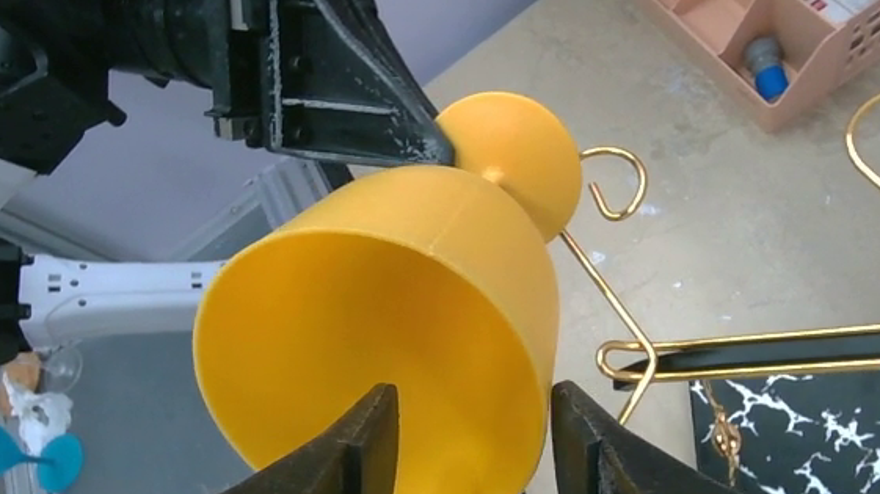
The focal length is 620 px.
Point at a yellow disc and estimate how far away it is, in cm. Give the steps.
Location: (507, 137)
Opposite edges: (460, 101), (578, 202)
Size in pixels = √((578 − 460)² + (202 − 101)²) = 155 px
Physical size ≈ 6.6 cm
Distance = focal length × physical size ÷ size in pixels = 620 × 6.6 ÷ 155 = 26.4 cm
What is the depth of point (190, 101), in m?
0.696
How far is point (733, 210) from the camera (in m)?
0.582
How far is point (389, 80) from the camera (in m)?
0.258
